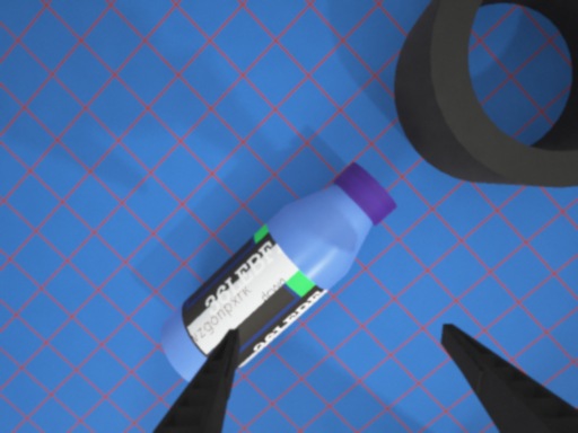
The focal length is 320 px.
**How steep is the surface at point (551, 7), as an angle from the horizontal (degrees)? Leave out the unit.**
90

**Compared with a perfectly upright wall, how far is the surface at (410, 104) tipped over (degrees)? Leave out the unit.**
0

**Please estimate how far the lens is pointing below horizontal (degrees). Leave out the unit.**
82

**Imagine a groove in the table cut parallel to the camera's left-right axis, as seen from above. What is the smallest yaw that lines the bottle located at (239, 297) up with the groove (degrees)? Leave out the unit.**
44

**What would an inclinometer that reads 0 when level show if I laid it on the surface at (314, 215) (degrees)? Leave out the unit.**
40

